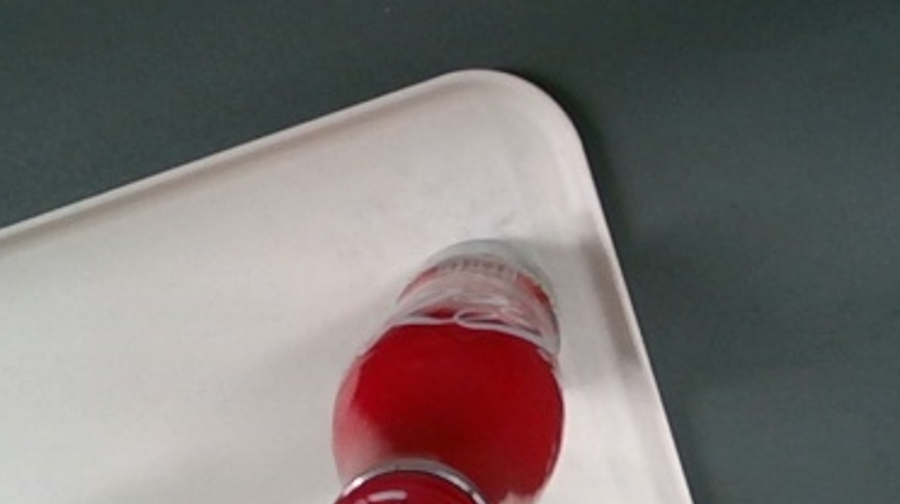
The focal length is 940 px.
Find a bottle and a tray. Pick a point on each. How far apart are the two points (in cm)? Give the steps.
Bottle: pixel (450, 410), depth ≈ 18.3 cm
Tray: pixel (54, 398), depth ≈ 32.2 cm
Difference across the image ≈ 13.9 cm
Depth difference = 32.2 - 18.3 = 13.9 cm
Distance = sqrt(difference across the image^2 + depth difference^2) = sqrt(13.9^2 + 13.9^2) = 19.7 cm
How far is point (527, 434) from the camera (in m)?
0.191
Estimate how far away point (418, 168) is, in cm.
30.3
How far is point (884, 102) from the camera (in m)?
0.292
